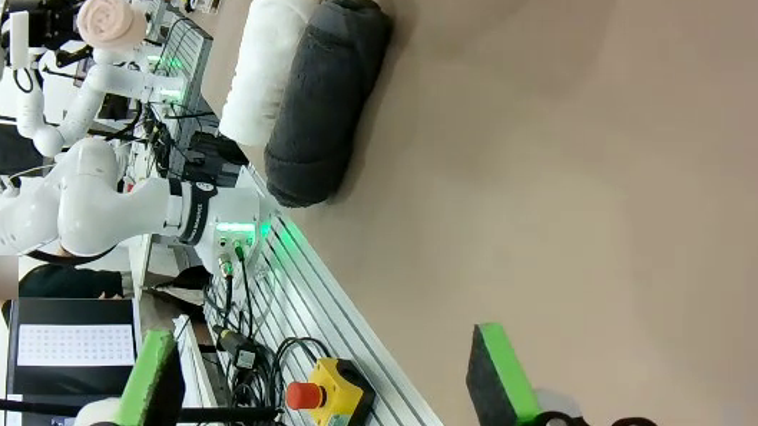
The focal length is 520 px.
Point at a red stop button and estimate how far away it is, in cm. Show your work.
Pixel: (310, 396)
Opposite edges: (285, 395), (325, 395)
Apparent size = 325 - 285 = 40 px
Physical size ≈ 5.1 cm
Distance from the camera = focal length · physical size / apparent size = 520 · 5.1 / 40 = 66.3 cm
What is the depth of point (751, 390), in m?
0.173
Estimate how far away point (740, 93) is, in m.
0.198
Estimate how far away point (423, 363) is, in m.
0.377
